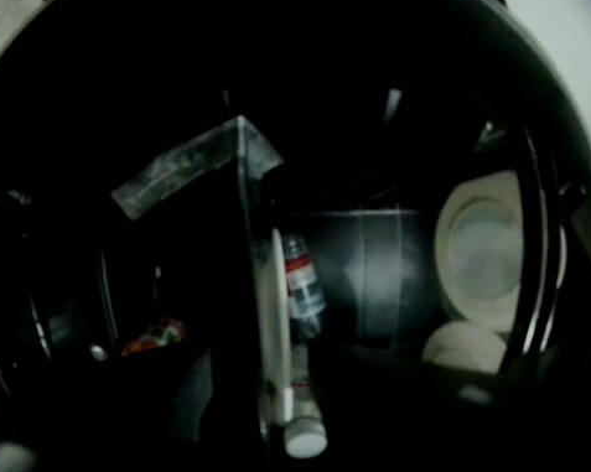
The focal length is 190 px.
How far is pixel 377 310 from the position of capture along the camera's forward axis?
11.64 inches

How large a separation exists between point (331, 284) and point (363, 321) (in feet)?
0.289

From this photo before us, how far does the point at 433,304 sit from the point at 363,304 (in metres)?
0.140

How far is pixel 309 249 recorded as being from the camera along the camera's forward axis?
0.295 metres

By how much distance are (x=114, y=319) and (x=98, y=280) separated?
2.07 inches

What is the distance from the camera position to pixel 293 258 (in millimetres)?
257

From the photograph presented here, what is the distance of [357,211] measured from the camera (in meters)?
0.297

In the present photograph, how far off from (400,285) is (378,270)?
5.0 cm

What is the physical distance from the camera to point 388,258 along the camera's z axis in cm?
29.6

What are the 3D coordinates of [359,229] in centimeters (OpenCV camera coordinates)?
(10.2, -1.0, 29.7)

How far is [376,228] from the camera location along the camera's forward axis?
296 mm

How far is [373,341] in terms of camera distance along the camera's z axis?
0.966ft

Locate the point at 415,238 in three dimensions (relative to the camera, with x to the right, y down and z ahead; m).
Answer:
(0.203, 0.002, 0.297)

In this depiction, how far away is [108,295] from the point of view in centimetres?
15.1

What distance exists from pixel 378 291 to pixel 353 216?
0.130m

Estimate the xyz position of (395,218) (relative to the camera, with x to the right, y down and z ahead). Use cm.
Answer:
(16.4, -2.9, 29.6)

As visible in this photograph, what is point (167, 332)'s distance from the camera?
0.194m
